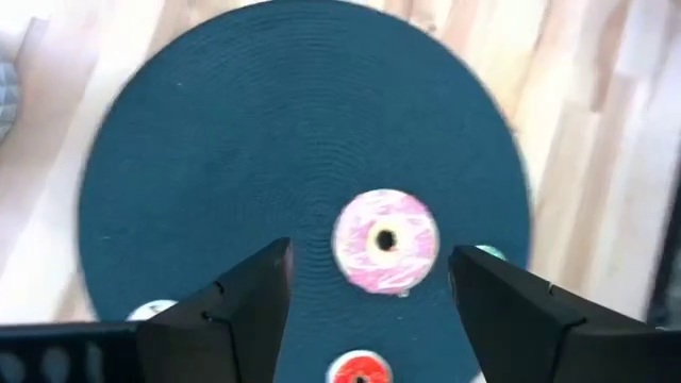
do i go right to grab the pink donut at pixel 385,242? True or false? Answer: true
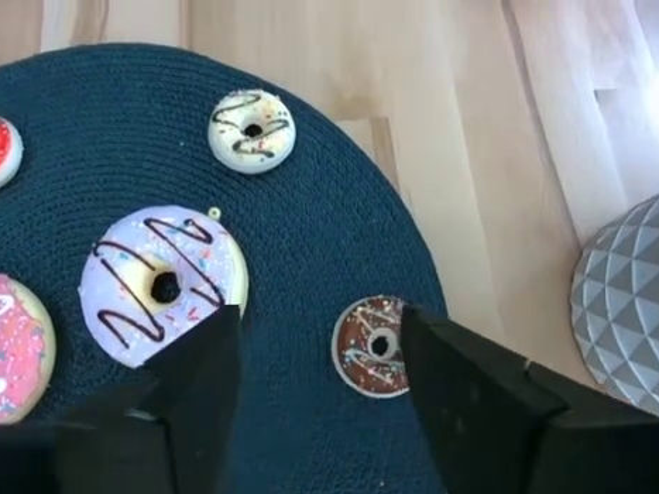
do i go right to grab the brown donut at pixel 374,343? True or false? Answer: true
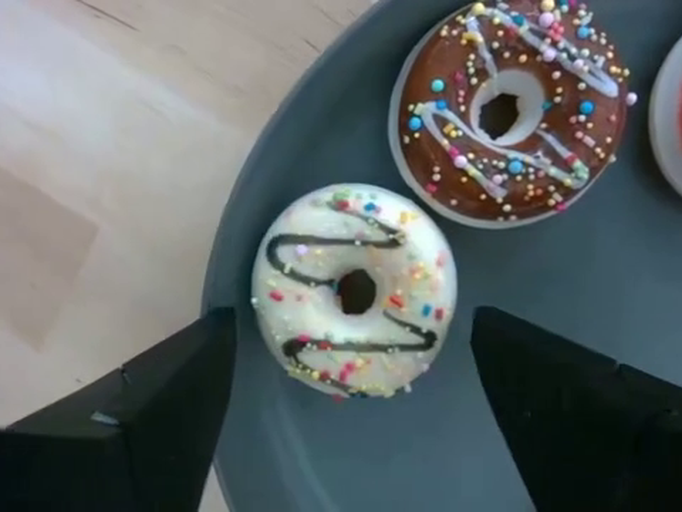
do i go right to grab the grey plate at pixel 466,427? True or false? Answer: true
